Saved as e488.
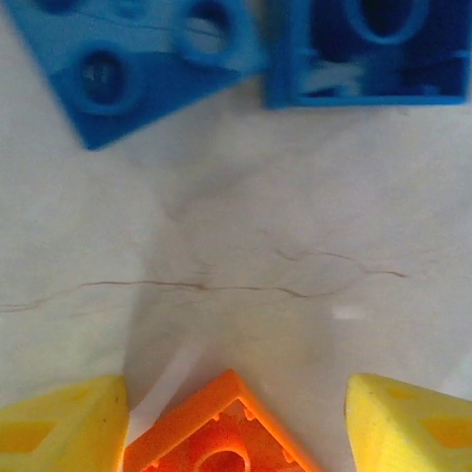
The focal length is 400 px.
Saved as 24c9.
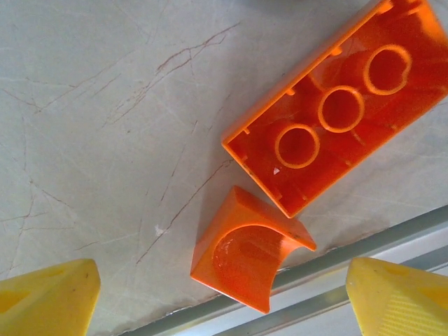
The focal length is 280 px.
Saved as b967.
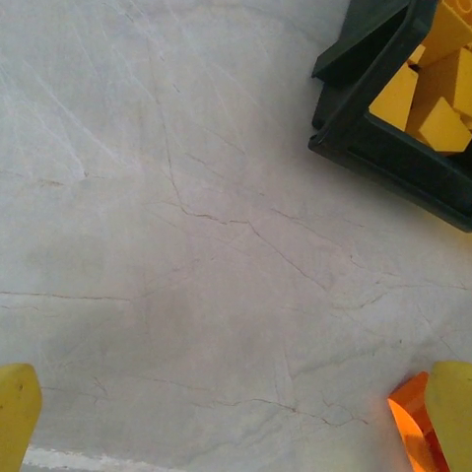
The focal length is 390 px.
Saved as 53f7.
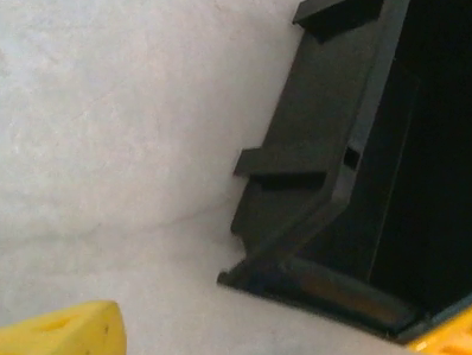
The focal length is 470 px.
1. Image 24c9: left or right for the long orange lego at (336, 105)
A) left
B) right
B
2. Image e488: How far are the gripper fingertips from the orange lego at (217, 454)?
0.6 in
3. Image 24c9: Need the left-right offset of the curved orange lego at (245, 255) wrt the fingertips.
right 0.3 in
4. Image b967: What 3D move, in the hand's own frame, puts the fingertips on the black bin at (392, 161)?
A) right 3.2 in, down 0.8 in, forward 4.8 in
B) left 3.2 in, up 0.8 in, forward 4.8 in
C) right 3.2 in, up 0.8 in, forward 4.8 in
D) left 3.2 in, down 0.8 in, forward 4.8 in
C
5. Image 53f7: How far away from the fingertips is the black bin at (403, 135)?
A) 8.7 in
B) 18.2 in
A
